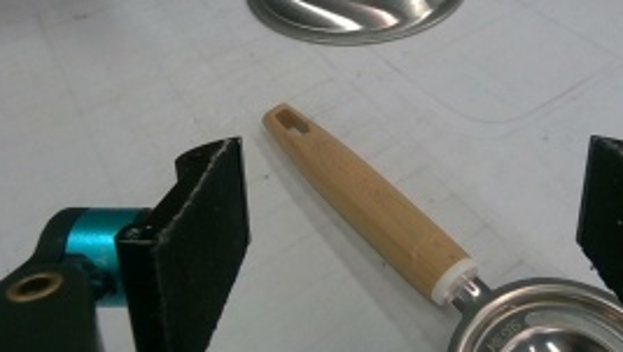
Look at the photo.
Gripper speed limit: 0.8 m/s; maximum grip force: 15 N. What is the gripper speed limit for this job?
The gripper speed limit is 0.8 m/s.

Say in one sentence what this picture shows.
A gripper with black jaws is held over a wooden-handled metal utensil on a pale surface, with a shiny metal object at the top of the view.

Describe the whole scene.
A metal kitchen utensil with a wooden handle lies on a pale, scuffed surface, between the two black jaws of a gripper. Its round metal end is partly cut off at the lower right. Part of another shiny, round metal object shows at the top edge.

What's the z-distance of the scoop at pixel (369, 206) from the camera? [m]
0.190 meters

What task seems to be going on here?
Probably picking up a kitchen utensil.

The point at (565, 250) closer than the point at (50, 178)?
yes

